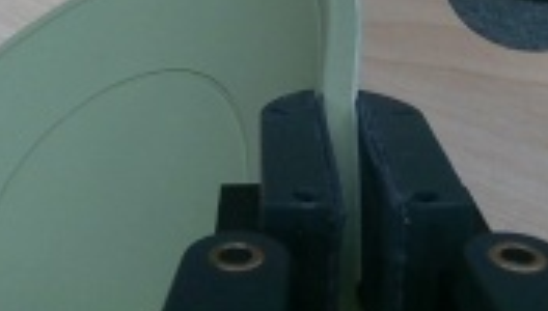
- Tell me: the point at (x=425, y=76) or the point at (x=409, y=278), which is nearer the camera?
= point at (x=409, y=278)
- Tell me: the point at (x=543, y=41) or the point at (x=312, y=178), which is nearer the camera?
= point at (x=312, y=178)
- Tell me: the point at (x=449, y=188) or the point at (x=527, y=20), which is nearer the camera?
= point at (x=449, y=188)
- How far into the scene is the point at (x=129, y=272), counting from the camera, in meters? Digits only.
= 0.144
- need distance the point at (x=312, y=178) to the point at (x=543, y=41)
I need it in meters. Digits only.
= 0.153
